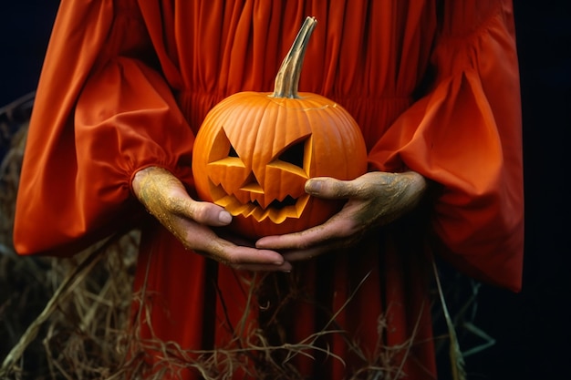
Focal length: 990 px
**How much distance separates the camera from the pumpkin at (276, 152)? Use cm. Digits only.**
96.2

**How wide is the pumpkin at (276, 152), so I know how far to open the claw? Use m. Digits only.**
0.156

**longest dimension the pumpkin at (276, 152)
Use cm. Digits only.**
22.0

